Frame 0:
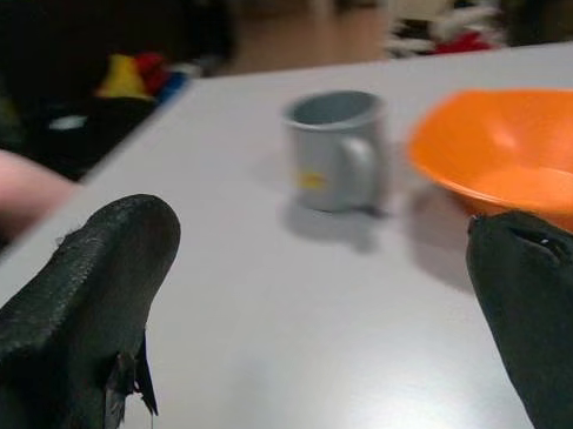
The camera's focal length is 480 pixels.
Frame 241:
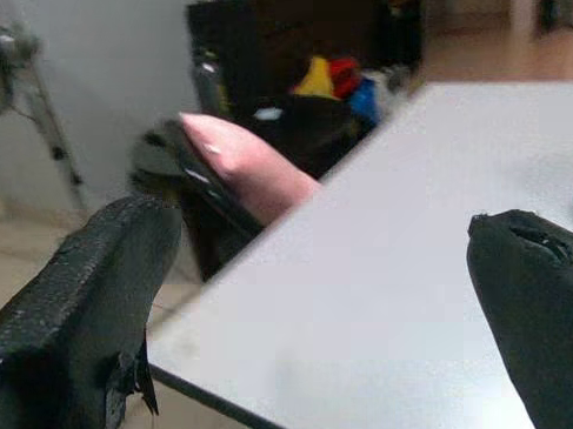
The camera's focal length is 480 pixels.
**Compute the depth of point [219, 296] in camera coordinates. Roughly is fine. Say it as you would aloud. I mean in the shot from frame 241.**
Four hundred eight millimetres.

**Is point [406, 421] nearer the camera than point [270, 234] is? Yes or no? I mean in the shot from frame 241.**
Yes.

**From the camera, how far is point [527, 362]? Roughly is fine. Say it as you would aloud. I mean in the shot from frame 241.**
Eighty-two millimetres.

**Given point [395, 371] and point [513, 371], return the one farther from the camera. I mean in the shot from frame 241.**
Point [395, 371].

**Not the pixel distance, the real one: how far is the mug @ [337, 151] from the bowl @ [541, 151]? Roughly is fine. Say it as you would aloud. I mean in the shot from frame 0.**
One hundred seventy-seven millimetres.

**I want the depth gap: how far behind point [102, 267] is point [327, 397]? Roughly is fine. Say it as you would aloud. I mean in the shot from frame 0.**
One hundred eighty-seven millimetres.

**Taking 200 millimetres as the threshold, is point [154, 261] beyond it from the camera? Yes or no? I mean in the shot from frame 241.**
No.

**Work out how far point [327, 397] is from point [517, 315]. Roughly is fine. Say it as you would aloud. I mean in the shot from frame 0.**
One hundred ninety-one millimetres.

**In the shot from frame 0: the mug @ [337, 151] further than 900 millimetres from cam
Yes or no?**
No.

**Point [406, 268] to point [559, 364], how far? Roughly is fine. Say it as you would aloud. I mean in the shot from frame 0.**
Two hundred sixty millimetres.

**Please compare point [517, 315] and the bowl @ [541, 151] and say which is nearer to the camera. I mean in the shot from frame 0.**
Point [517, 315].

